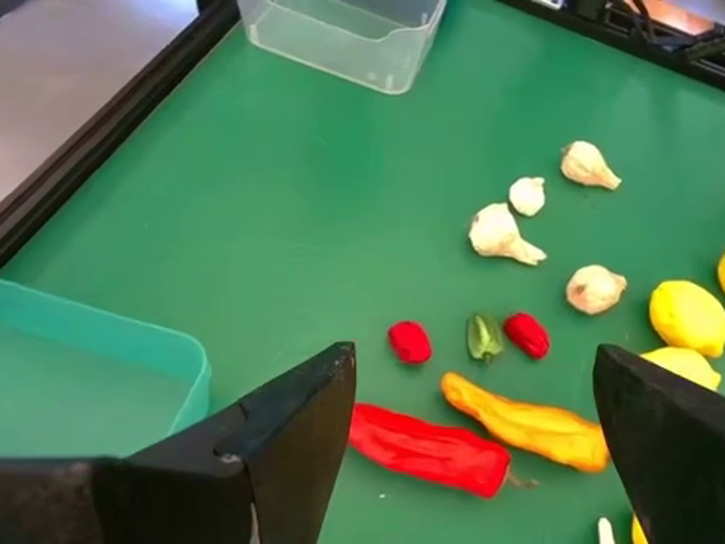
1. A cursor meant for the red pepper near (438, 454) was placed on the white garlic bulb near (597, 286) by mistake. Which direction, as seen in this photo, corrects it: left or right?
left
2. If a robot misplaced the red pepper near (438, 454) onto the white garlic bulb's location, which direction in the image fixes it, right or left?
left
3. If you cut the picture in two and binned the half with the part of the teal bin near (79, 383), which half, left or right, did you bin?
left
